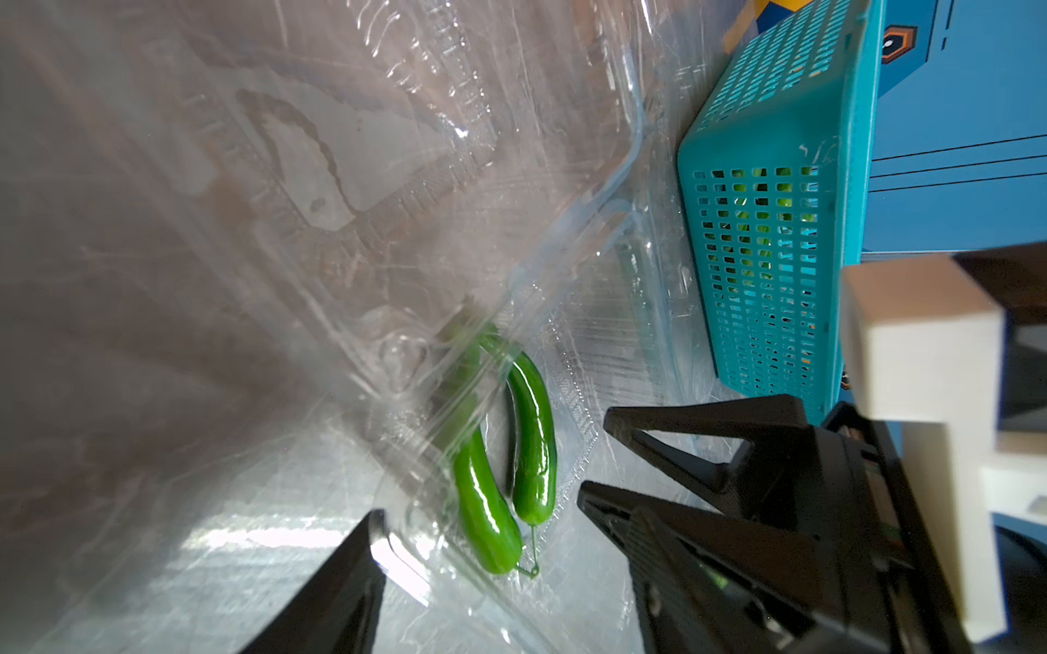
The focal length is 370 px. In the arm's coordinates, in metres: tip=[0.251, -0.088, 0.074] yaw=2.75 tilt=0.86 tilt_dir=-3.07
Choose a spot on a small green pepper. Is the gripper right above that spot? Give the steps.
Small green pepper: at (492, 530)
Going straight down, the gripper lands at: (394, 450)
Error right in the image ≈ 0.032 m
Error up in the image ≈ -0.038 m
Image right, in the arm's axes = (cos(yaw), sin(yaw)) = (cos(2.75), sin(2.75)) = (-0.924, 0.382)
Image up, in the arm's axes = (-sin(yaw), cos(yaw)) = (-0.382, -0.924)
Move = error right · image right + error up · image up = 0.032 · (-0.924, 0.382) + (-0.038) · (-0.382, -0.924) = (-0.015, 0.047) m
Target = tip + move = (0.251, -0.088) + (-0.015, 0.047) = (0.236, -0.041) m
Distance to move = √((-0.015)² + 0.047²) = 0.049 m
Lined up (within 0.02 m)? 0.049 ≥ 0.02, so no
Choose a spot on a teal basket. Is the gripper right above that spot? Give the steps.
Teal basket: at (776, 146)
Going straight down, the gripper lands at: (394, 450)
Error right in the image ≈ 0.224 m
Error up in the image ≈ 0.136 m
Image right, in the arm's axes = (cos(yaw), sin(yaw)) = (cos(2.75), sin(2.75)) = (-0.924, 0.382)
Image up, in the arm's axes = (-sin(yaw), cos(yaw)) = (-0.382, -0.924)
Move = error right · image right + error up · image up = 0.224 · (-0.924, 0.382) + 0.136 · (-0.382, -0.924) = (-0.259, -0.040) m
Target = tip + move = (0.251, -0.088) + (-0.259, -0.040) = (-0.008, -0.128) m
Distance to move = √((-0.259)² + (-0.040)²) = 0.262 m
Lined up (within 0.02 m)? 0.262 ≥ 0.02, so no
